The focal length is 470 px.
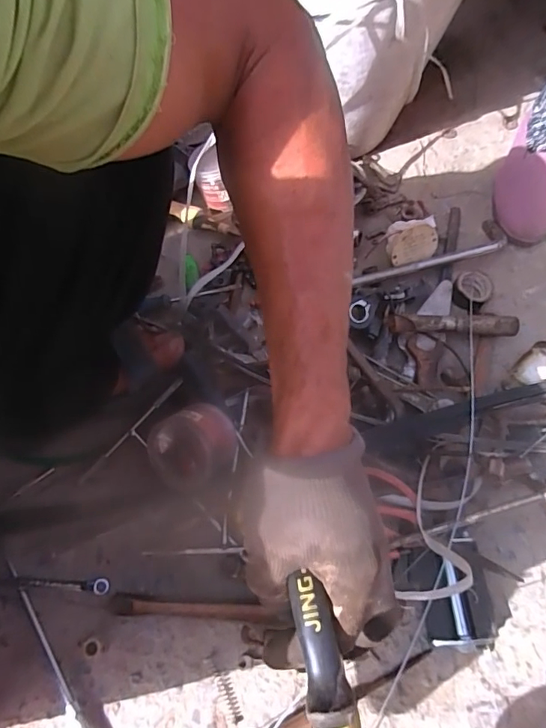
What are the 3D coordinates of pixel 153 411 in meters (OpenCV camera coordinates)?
(-0.149, 0.059, 0.582)

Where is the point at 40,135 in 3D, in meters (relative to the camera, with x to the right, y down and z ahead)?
(-0.101, -0.099, 0.204)

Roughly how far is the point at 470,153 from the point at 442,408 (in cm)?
45.8

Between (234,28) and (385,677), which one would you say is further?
(385,677)

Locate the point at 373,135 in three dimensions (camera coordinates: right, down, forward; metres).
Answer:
(0.150, -0.344, 0.729)

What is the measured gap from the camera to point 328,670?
235 millimetres

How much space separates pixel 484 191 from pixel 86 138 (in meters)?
0.682

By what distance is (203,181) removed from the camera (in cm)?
68.2

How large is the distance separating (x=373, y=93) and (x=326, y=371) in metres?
0.504

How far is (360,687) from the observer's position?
0.490m

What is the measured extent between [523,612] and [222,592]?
0.329 meters

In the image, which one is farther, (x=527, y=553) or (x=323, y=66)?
(x=527, y=553)

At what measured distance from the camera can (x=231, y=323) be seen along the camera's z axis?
637mm

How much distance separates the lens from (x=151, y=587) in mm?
527

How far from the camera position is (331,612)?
0.834 feet

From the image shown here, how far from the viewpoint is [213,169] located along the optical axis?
0.665 metres

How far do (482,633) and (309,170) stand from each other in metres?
0.490

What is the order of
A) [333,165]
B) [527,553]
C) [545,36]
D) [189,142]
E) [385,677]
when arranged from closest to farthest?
[333,165], [385,677], [527,553], [189,142], [545,36]

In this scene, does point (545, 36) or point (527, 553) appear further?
point (545, 36)

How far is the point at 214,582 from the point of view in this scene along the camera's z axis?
530mm

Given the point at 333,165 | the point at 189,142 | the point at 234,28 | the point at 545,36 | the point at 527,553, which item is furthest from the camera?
the point at 545,36

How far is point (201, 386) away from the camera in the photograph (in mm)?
601

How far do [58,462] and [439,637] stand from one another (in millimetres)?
489
